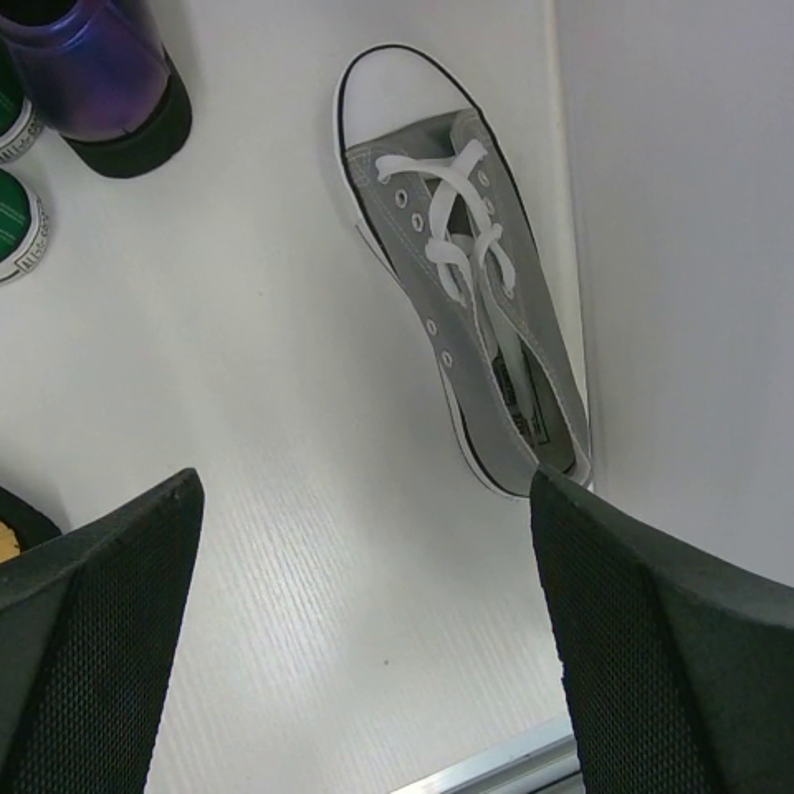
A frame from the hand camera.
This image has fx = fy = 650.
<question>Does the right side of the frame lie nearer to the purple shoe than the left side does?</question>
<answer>no</answer>
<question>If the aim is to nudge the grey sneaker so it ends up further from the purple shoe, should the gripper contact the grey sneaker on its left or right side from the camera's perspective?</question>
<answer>left</answer>
